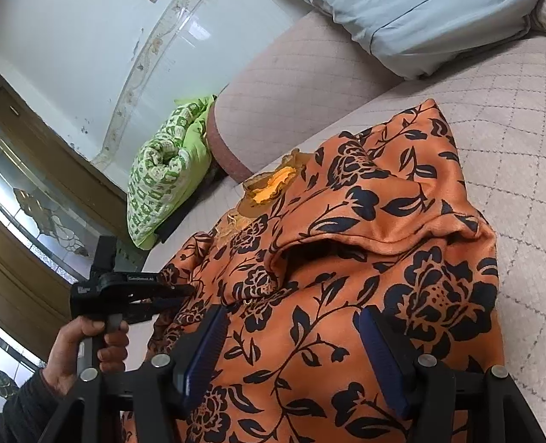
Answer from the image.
[request] If I'm looking through this camera, how far away is the point at <442, 186>?
[reply] 155 millimeters or so.
[request] How far into the scene is the point at <264, 119>, counting from the camera?
[reply] It's about 539 millimeters away.
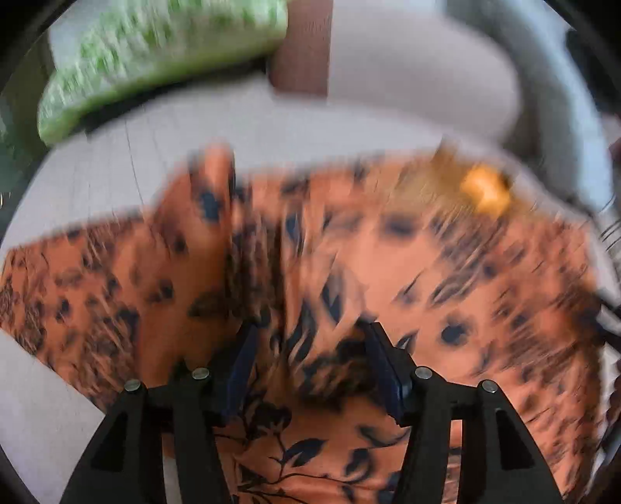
[request] If I'm looking through this camera, how far away is the point at <486, 389>?
[reply] 57 millimeters or so.
[request] How far into the scene is the point at <272, 302>, counting from the camera?
[reply] It's about 107 millimeters away.
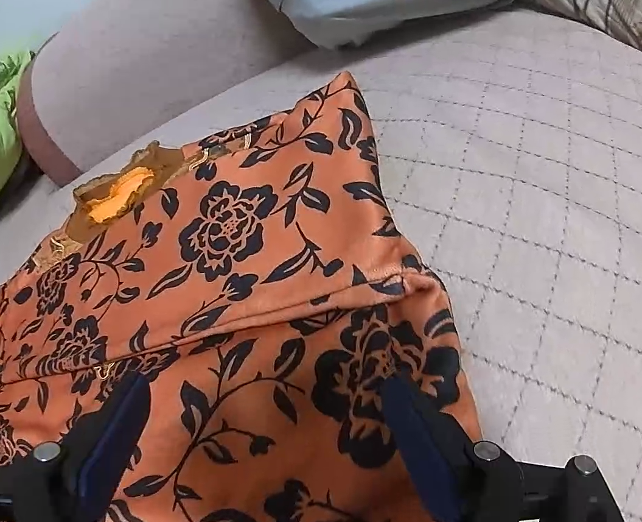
[request] If I'm looking through this camera, how far away is the point at <67, 42>?
[reply] 392 millimeters or so.
[request] How far into the scene is the point at <118, 156>, counting from the camera?
[reply] It's about 457 millimeters away.
